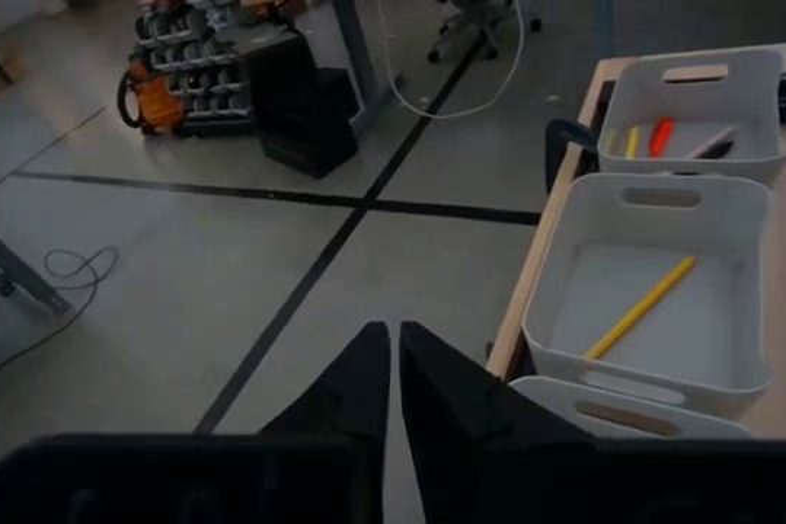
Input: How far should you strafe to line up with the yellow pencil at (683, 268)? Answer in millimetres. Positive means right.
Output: +266
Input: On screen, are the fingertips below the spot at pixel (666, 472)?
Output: no
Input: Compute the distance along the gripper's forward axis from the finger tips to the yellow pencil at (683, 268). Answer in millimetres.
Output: 278
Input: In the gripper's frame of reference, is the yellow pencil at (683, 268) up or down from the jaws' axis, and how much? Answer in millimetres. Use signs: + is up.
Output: -82
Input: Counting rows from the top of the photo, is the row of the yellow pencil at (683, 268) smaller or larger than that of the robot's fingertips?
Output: smaller
